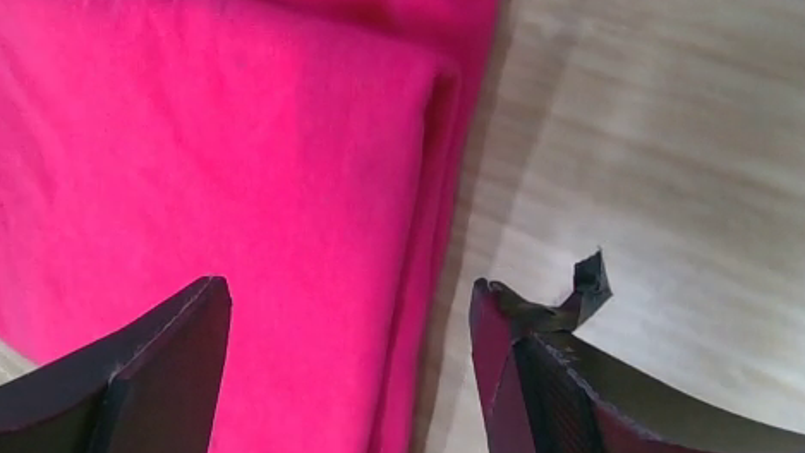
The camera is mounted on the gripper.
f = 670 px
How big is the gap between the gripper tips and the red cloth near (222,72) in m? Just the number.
0.081

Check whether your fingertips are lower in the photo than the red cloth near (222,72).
yes

